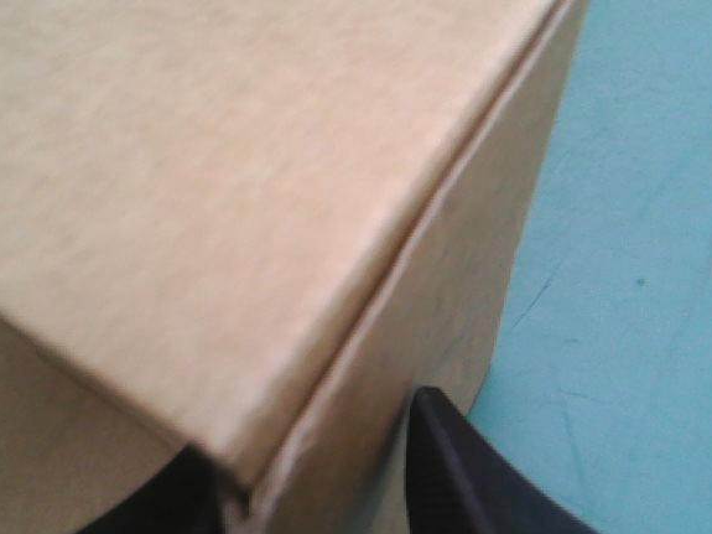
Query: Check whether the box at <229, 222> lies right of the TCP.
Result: no
